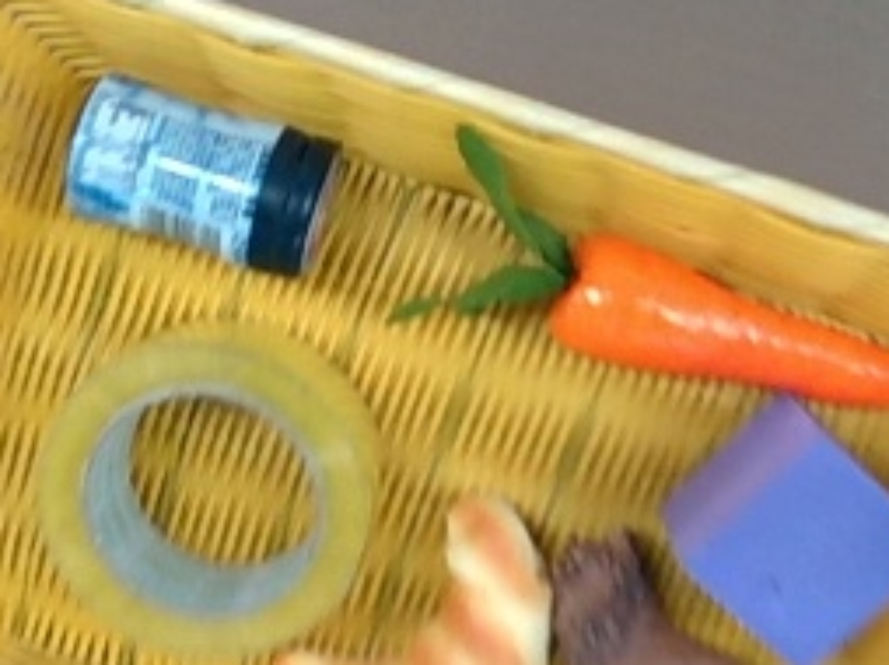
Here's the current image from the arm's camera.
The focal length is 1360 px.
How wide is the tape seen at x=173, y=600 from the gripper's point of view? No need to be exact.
11 cm wide.
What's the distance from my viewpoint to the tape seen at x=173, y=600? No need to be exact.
Roughly 47 cm.
